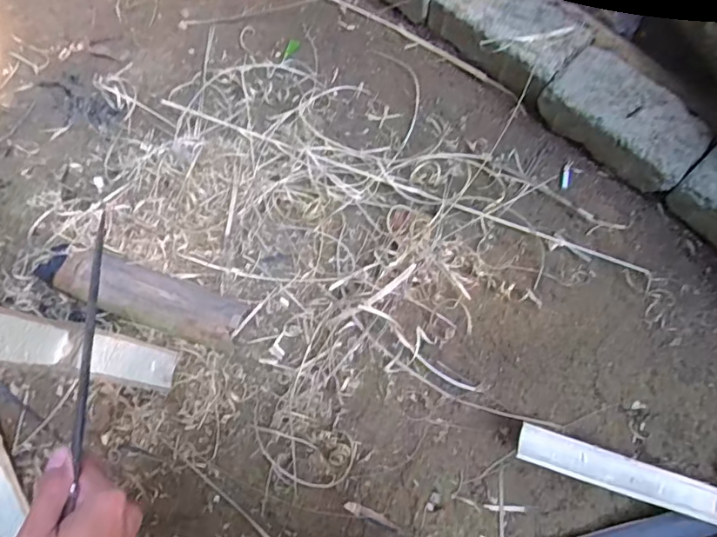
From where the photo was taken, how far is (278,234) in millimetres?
688

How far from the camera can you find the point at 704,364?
2.065 feet

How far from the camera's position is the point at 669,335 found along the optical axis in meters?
0.638

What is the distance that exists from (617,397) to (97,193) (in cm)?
69.5

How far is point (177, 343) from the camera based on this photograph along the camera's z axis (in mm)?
634

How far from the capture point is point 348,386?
1.946ft

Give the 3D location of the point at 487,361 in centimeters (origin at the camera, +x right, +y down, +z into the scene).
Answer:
(15.4, 11.1, 63.4)

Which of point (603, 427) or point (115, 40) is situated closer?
point (603, 427)

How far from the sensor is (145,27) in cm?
83.1

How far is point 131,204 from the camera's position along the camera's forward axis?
0.697 meters

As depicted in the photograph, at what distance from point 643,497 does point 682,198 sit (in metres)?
0.355

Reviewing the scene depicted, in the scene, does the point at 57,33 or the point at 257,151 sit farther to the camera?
the point at 57,33

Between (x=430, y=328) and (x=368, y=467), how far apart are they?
0.174m

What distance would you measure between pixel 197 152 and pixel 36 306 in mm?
265

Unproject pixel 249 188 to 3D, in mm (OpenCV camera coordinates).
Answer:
(-139, -101, 686)

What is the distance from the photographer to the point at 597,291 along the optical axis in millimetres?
657

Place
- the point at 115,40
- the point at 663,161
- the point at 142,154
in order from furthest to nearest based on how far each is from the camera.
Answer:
1. the point at 115,40
2. the point at 142,154
3. the point at 663,161

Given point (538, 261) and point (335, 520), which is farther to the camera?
point (538, 261)

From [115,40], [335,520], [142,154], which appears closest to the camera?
[335,520]

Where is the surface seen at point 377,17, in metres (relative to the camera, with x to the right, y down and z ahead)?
(0.029, -0.382, 0.817)

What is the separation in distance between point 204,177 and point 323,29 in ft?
1.025

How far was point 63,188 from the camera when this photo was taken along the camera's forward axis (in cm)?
71.4

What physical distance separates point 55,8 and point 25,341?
0.661m
